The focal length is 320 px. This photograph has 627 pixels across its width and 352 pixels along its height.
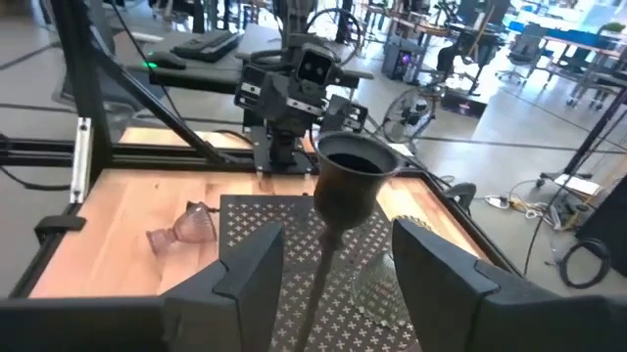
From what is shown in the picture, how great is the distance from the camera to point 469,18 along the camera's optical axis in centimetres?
408.0

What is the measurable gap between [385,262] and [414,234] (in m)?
0.213

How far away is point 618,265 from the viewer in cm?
195.5

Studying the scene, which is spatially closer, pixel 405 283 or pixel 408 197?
pixel 405 283

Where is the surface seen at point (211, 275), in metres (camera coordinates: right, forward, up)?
(-0.021, 0.065, -0.020)

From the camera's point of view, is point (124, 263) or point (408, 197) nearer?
point (124, 263)

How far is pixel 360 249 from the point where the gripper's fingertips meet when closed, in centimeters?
27.5

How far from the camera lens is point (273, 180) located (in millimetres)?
697

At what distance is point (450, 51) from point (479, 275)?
15.858ft

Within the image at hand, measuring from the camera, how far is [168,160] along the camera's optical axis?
0.667 meters

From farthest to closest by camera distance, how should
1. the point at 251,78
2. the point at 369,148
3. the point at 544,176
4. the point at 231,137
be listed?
the point at 544,176 → the point at 231,137 → the point at 251,78 → the point at 369,148

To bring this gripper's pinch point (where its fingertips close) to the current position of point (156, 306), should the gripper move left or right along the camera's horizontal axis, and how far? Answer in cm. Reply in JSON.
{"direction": "left", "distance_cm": 2.7}

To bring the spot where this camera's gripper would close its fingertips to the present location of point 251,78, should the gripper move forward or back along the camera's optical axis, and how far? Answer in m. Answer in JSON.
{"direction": "forward", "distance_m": 0.325}

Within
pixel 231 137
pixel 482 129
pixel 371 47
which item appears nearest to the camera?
pixel 231 137

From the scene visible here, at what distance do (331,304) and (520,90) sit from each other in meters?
6.538

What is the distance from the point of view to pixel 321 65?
44.4cm

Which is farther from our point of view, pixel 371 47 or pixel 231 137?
pixel 371 47

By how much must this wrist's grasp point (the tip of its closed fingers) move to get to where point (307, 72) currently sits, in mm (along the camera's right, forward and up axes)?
(-17, 339, 165)

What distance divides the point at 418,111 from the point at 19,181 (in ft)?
8.969

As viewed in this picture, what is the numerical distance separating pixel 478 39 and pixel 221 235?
444.9 cm

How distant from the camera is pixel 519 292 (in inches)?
2.38

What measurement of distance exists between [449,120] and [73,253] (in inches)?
157.24

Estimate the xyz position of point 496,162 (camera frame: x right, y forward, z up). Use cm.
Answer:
(178.5, 305.8, 13.7)

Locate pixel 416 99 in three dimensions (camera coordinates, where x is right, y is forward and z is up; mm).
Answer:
(933, 2813, 690)

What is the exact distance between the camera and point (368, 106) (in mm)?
3719

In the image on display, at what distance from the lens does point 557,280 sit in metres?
1.837

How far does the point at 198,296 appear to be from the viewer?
57 mm
